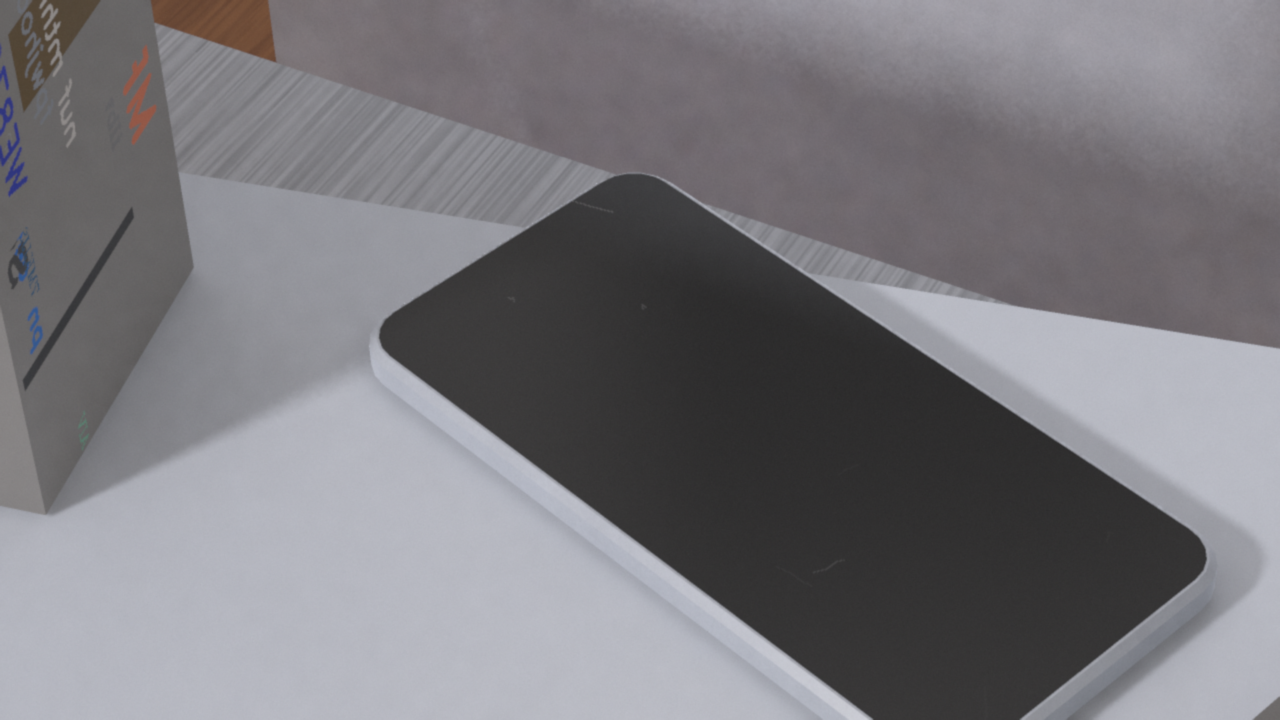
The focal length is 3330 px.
Between the point at (x=582, y=157) and the point at (x=102, y=258), the one that comes first in depth is the point at (x=102, y=258).
The phone at (x=791, y=466) has a depth from the camera of 612 millimetres.
In camera coordinates, the point at (x=922, y=261) has a depth of 1119 millimetres.
Relative to the camera, the point at (x=914, y=262) sits at a depth of 1122 millimetres.
Relative to the camera, the point at (x=1186, y=606) sits at a depth of 587 millimetres.
